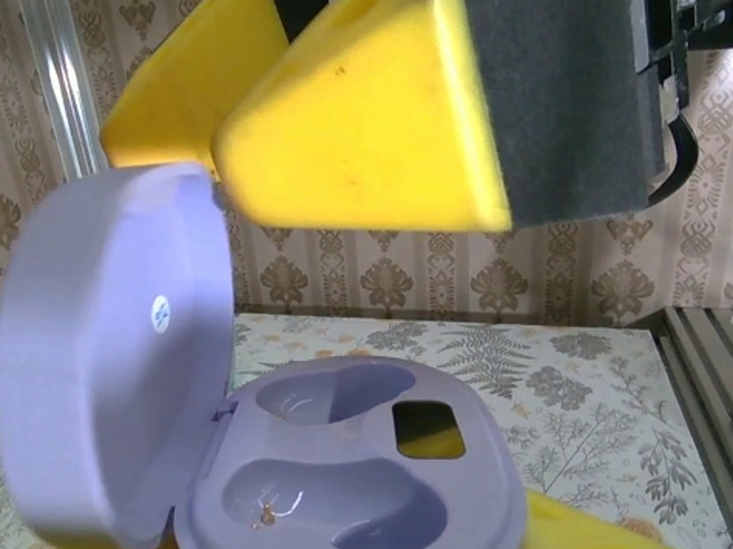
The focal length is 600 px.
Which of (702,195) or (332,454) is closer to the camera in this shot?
(332,454)

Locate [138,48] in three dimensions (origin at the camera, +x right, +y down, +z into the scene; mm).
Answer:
(-280, -277, 736)

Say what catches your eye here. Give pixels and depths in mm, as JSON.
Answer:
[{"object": "lilac case", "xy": [357, 532], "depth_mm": 66}]

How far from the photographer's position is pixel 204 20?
14.6 centimetres

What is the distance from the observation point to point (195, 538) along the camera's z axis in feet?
0.192

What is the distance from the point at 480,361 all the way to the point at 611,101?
0.550m

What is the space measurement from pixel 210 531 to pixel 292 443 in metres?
0.018

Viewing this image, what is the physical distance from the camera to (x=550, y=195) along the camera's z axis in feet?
0.285

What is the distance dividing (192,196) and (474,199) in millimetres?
39

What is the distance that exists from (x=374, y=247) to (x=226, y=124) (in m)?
0.679

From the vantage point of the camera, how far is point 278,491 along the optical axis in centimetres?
6.9

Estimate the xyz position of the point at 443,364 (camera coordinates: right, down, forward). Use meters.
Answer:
(0.080, 0.094, 0.623)

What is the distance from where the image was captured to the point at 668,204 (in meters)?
0.662

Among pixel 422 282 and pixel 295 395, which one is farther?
pixel 422 282

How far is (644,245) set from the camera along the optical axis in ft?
2.243

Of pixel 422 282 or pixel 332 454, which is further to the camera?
pixel 422 282

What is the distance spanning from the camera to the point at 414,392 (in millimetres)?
85

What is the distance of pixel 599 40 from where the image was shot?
8.6 centimetres
